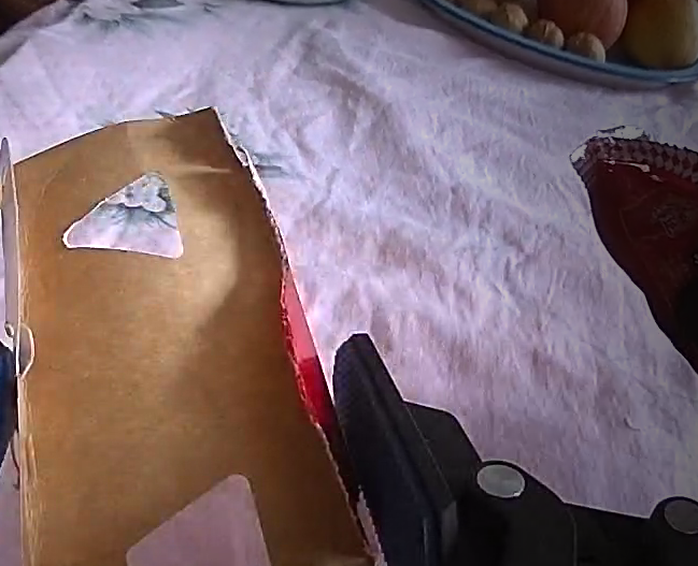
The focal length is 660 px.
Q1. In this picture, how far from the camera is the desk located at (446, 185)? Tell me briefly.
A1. Roughly 32.8 cm.

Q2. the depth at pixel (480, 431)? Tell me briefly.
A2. Somewhere near 23.0 cm.

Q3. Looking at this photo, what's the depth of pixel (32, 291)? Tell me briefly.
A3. I'd say 12.0 cm.

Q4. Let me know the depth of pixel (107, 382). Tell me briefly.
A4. About 11.4 cm from the camera.

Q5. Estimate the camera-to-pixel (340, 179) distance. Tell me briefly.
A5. Somewhere near 32.3 cm.

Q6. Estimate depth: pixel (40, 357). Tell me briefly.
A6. Depth: 11.3 cm.

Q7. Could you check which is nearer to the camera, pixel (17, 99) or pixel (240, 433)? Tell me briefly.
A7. Pretty sure it's pixel (240, 433).

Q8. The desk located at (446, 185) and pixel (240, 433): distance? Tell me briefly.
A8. Just about 23.5 cm.

